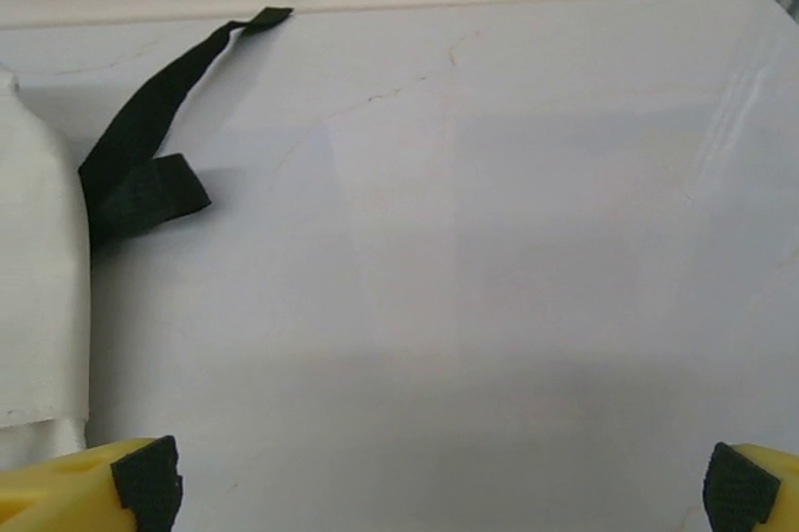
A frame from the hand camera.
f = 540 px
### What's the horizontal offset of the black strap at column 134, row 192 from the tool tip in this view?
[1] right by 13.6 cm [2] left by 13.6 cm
[2]

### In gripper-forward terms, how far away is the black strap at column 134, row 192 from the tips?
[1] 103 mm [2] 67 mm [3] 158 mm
[3]

